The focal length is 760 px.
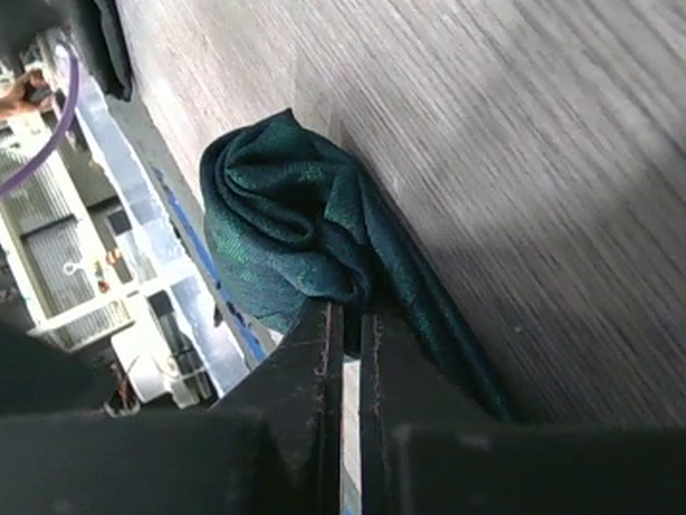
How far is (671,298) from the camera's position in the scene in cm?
7.6

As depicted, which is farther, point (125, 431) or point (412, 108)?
point (412, 108)

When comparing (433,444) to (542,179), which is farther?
(542,179)

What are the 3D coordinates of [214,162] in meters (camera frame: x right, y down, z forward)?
(-0.025, -0.019, 0.149)

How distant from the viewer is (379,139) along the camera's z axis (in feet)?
0.415

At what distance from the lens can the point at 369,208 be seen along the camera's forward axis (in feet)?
0.448

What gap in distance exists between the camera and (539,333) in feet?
0.348

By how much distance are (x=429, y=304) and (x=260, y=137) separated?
0.047m

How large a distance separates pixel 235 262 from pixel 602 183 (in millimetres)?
86

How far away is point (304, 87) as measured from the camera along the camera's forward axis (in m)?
0.149

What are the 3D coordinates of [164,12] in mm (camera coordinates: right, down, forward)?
(-56, -77, 236)

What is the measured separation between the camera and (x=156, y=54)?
0.279 meters

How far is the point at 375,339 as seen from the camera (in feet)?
0.384

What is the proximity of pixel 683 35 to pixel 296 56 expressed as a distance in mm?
95

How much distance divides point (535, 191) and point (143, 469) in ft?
0.214

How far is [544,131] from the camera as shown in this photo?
0.083 metres

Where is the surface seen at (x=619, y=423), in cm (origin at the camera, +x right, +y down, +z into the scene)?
(3.6, 2.2, 9.8)

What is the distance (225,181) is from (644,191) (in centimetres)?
9.0

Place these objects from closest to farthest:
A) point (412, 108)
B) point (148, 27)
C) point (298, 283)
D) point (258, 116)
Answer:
point (412, 108) → point (298, 283) → point (258, 116) → point (148, 27)

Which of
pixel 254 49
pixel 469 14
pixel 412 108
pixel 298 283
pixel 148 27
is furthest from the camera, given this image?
pixel 148 27

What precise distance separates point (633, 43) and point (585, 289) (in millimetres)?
35

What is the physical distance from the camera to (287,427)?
0.081m

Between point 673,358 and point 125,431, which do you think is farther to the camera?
point 673,358
